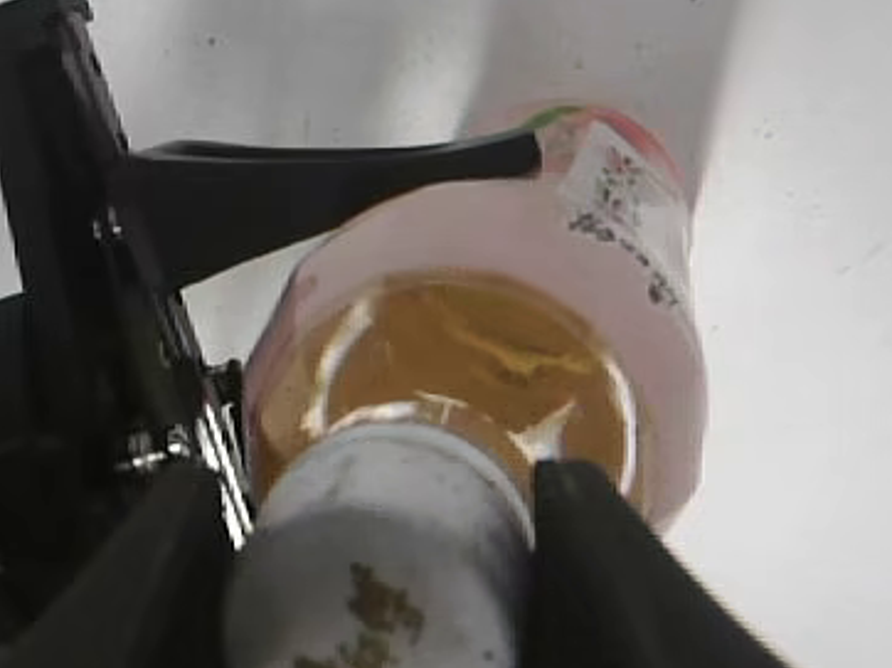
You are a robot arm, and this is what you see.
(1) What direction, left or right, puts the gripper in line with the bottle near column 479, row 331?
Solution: Hmm, right.
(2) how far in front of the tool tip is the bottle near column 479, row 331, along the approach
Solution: Estimated 0.023m.
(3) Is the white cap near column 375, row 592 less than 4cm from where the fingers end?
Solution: yes
